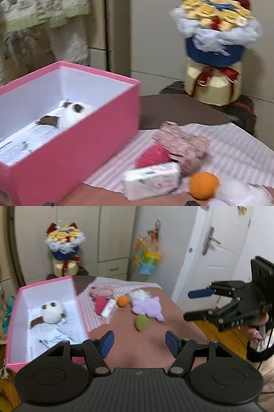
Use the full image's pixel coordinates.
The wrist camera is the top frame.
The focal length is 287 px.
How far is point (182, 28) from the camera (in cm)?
76.8
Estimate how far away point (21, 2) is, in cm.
101.1
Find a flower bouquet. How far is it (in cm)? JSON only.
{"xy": [215, 41], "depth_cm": 73.2}
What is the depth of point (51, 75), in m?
0.582
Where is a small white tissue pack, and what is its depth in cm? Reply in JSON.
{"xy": [152, 181], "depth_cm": 40.3}
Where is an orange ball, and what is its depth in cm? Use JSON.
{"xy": [204, 185], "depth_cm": 39.7}
